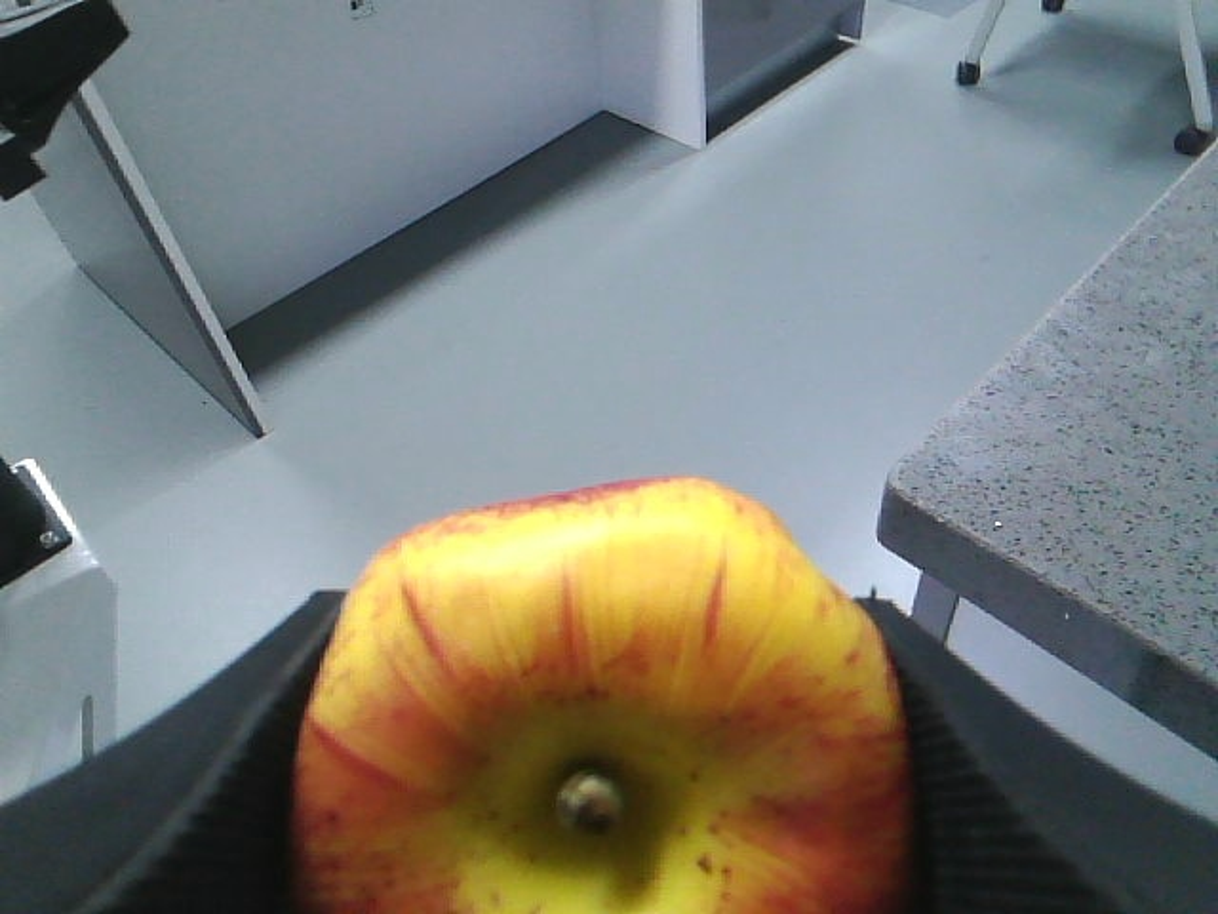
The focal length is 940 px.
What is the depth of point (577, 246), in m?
1.96
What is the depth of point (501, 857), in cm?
8.7
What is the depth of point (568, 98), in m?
2.25
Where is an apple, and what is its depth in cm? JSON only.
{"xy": [600, 705], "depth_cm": 8.7}
